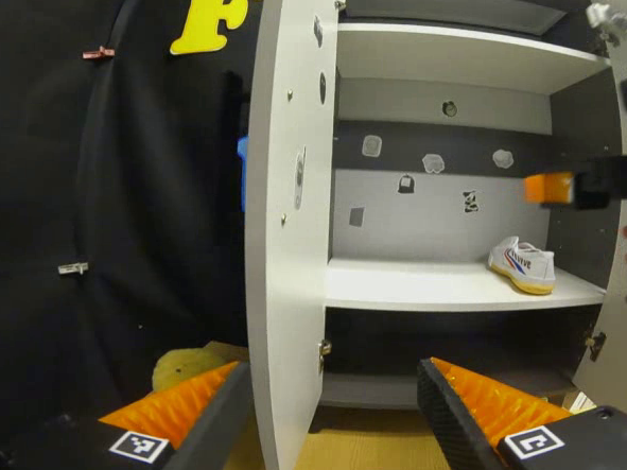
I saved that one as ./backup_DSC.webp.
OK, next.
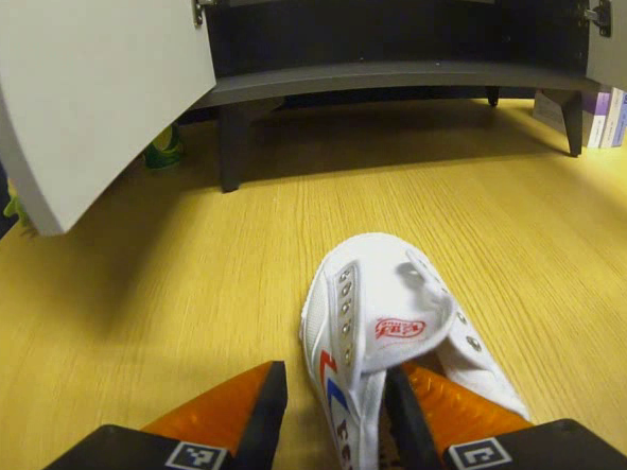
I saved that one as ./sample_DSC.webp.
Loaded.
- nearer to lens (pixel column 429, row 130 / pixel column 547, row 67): pixel column 547, row 67
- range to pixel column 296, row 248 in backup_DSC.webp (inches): 11
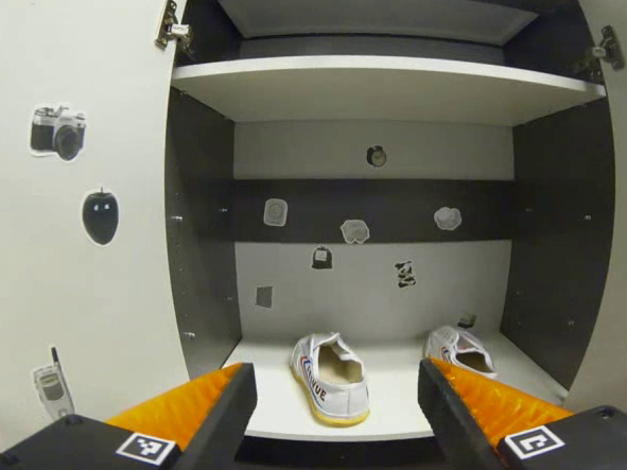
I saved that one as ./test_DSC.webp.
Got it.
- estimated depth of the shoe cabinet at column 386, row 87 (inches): 14
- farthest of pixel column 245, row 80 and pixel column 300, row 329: pixel column 300, row 329
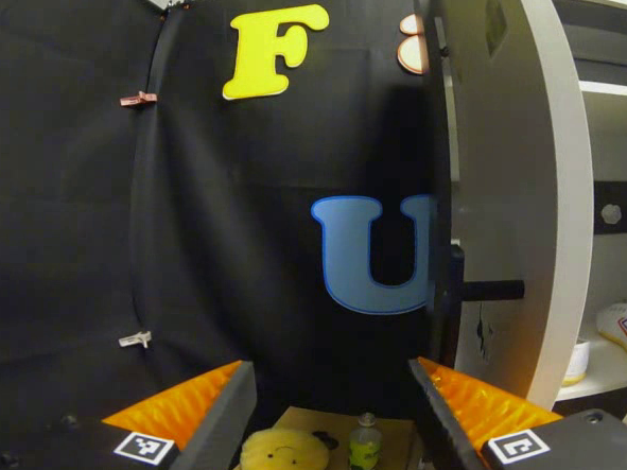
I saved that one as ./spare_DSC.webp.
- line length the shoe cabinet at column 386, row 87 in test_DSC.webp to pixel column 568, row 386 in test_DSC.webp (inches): 20
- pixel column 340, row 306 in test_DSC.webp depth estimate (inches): 23
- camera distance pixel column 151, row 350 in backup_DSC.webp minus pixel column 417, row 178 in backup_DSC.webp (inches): 12
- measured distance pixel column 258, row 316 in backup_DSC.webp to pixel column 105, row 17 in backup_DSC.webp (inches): 47
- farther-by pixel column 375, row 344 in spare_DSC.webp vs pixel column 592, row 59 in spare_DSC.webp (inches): 17
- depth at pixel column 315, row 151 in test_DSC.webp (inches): 22
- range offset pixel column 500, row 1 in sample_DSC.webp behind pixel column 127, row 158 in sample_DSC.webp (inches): 9
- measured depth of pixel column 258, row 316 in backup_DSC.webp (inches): 9
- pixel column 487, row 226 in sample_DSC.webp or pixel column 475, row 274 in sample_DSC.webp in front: pixel column 475, row 274 in sample_DSC.webp
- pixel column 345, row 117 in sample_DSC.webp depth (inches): 21
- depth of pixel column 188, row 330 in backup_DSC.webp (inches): 39
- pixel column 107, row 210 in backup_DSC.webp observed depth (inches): 36
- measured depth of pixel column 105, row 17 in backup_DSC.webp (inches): 29
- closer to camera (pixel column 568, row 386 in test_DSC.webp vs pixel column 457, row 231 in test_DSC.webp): pixel column 568, row 386 in test_DSC.webp
